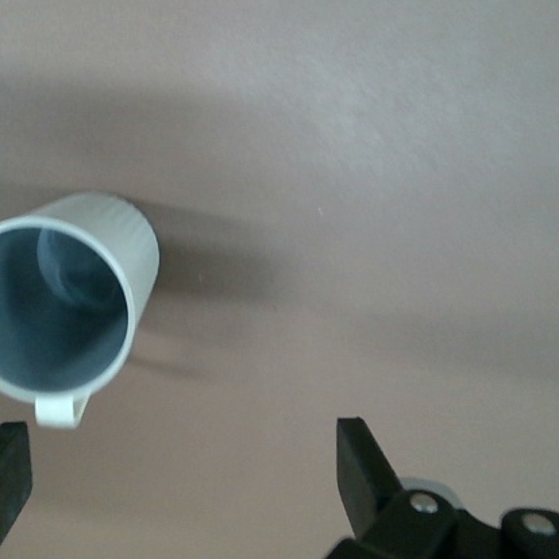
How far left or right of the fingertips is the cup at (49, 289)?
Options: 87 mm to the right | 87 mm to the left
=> 87 mm to the left
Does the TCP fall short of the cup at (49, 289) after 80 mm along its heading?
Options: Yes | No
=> Yes
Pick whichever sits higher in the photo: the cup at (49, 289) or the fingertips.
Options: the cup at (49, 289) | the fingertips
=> the cup at (49, 289)
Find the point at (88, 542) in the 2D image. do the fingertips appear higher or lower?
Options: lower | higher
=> higher
